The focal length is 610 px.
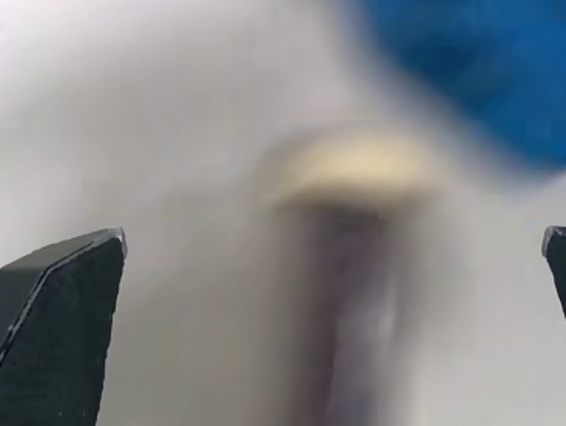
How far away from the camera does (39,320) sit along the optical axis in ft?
0.231

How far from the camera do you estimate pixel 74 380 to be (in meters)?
0.080

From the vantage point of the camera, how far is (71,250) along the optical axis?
0.084 metres

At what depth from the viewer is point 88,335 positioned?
0.085 m
